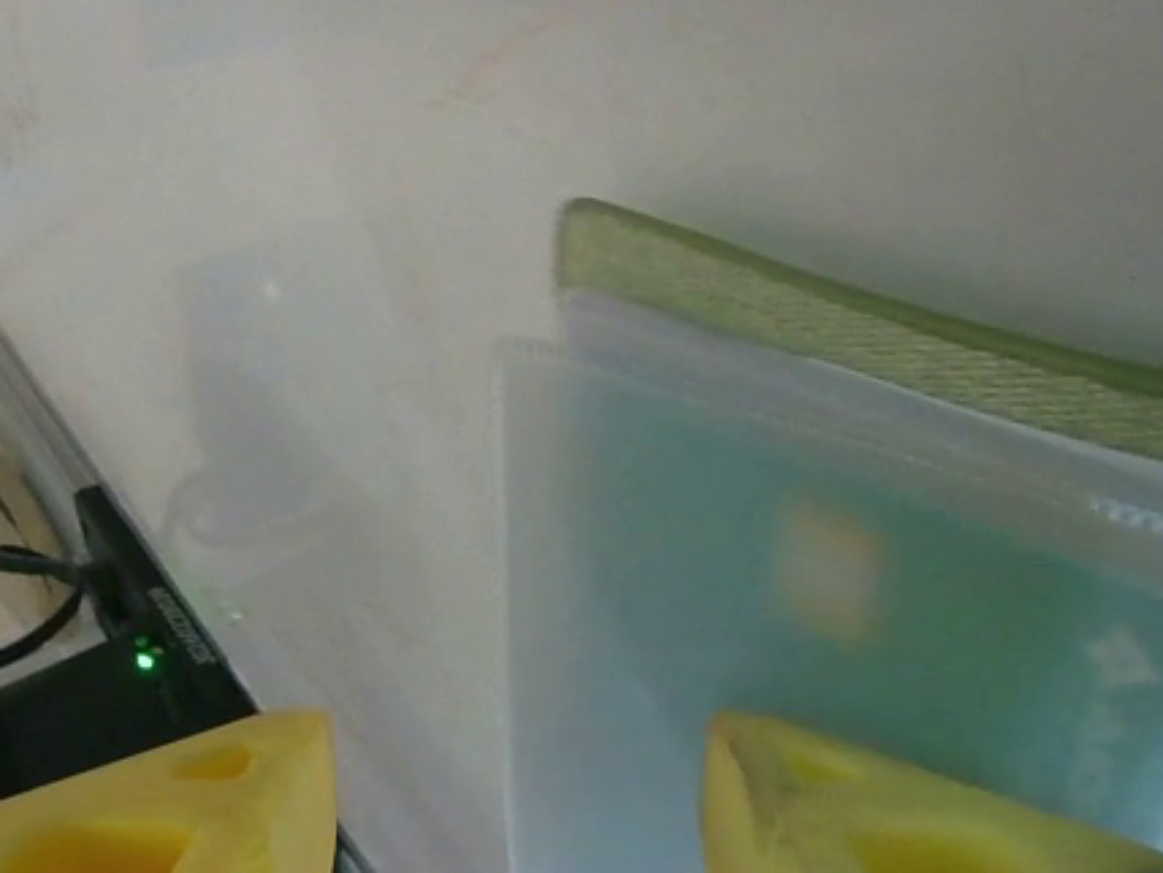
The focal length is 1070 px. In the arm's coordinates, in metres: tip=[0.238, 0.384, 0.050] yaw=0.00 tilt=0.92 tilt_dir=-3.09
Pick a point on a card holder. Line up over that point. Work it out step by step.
Card holder: at (944, 353)
Spot straight below the gripper: (770, 610)
Error right in the image ≈ 0.013 m
Error up in the image ≈ 0.036 m
Image right, in the arm's axes = (cos(yaw), sin(yaw)) = (cos(0.00), sin(0.00)) = (1.000, 0.000)
Image up, in the arm's axes = (-sin(yaw), cos(yaw)) = (0.000, 1.000)
Move = error right · image right + error up · image up = 0.013 · (1.000, 0.000) + 0.036 · (0.000, 1.000) = (0.013, 0.036) m
Goal = tip + move = (0.238, 0.384) + (0.013, 0.036) = (0.251, 0.420) m
Distance to move = √(0.013² + 0.036²) = 0.038 m
Lined up before the move (within 0.02 m)? 0.038 ≥ 0.02, so no
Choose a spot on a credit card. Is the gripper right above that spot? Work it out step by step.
Credit card: at (917, 584)
Spot straight below the gripper: (770, 610)
Error right in the image ≈ 0.015 m
Error up in the image ≈ 0.014 m
Image right, in the arm's axes = (cos(yaw), sin(yaw)) = (cos(0.00), sin(0.00)) = (1.000, 0.000)
Image up, in the arm's axes = (-sin(yaw), cos(yaw)) = (0.000, 1.000)
Move = error right · image right + error up · image up = 0.015 · (1.000, 0.000) + 0.014 · (0.000, 1.000) = (0.015, 0.014) m
Goal = tip + move = (0.238, 0.384) + (0.015, 0.014) = (0.253, 0.398) m
Distance to move = √(0.015² + 0.014²) = 0.021 m
Lined up (within 0.02 m)? 0.021 ≥ 0.02, so no
